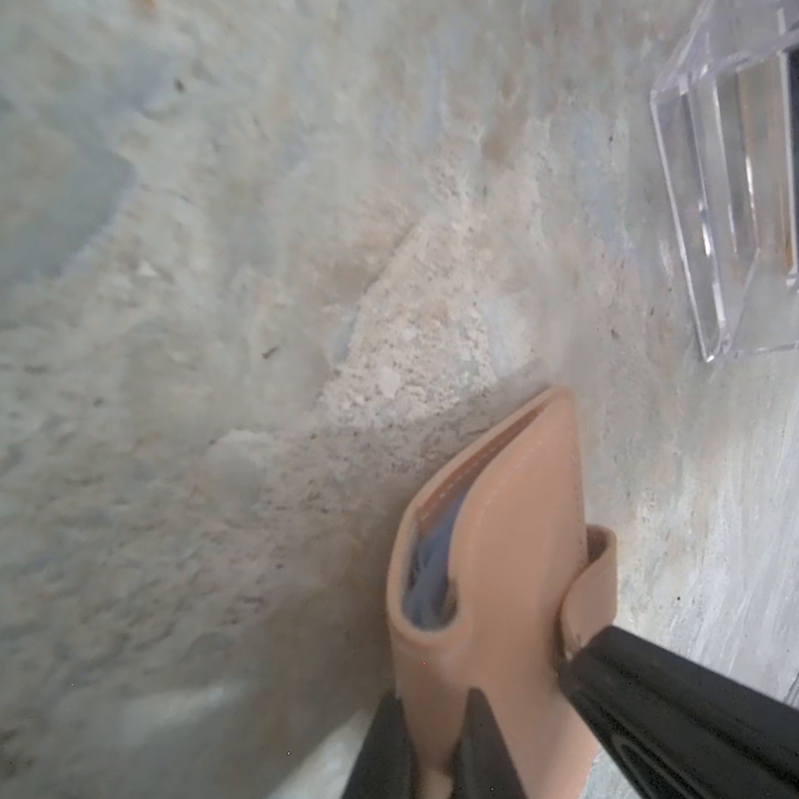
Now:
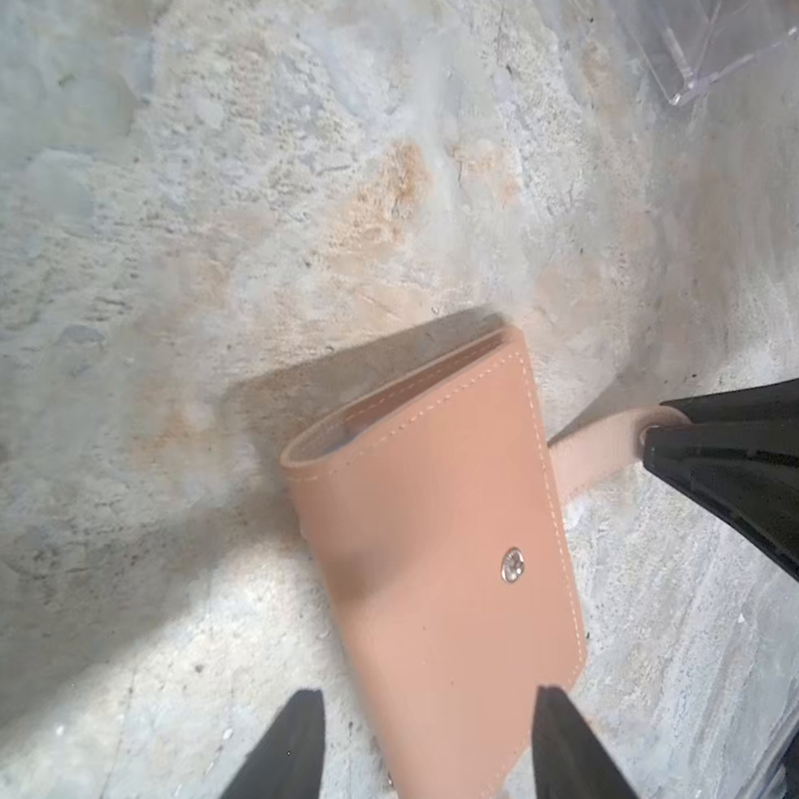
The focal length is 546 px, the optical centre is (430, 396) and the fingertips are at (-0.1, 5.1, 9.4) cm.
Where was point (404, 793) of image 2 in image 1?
out of view
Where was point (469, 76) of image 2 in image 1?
[586, 340]
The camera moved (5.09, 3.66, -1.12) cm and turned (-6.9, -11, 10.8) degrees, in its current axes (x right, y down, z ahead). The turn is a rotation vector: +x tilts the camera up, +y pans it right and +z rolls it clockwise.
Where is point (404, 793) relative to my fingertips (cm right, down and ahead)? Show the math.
Match in image 1: out of view, so can't triangulate
Estimated depth ~ 13.9 cm
Right of the camera ~ -0.6 cm
Down from the camera ~ 9.4 cm
From the fingertips = (right, down, depth) - fingertips = (-0.6, 9.4, 13.9) - (-0.1, 5.1, 9.4) = (-0.5, 4.3, 4.5) cm
Between the fingers? no
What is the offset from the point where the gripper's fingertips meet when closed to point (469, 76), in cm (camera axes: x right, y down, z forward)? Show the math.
Match in image 1: (586, 340)
Lens distortion: small
With the camera's turn undone = (586, 340) rotated by (6.9, 11, -10.8) degrees = (691, 224)
Parallax in x = 691 - 469 = 222 px
Pixels from centre = 691 - 430 = 261 px
Depth = (focal length * move right - pixels from centre * move ahead) / parallax = (546 * 5.09 - 261 * (-1.12)) / 222 = (2779.14 - (-292.32)) / 222 = 3071.46 / 222 = 13.8 cm
Right of the camera ~ 1.0 cm
Down from the camera ~ -7.6 cm
From the fingertips = (right, down, depth) - fingertips = (1.0, -7.6, 13.8) - (-0.1, 5.1, 9.4) = (1.1, -12.7, 4.4) cm
Between the fingers? no
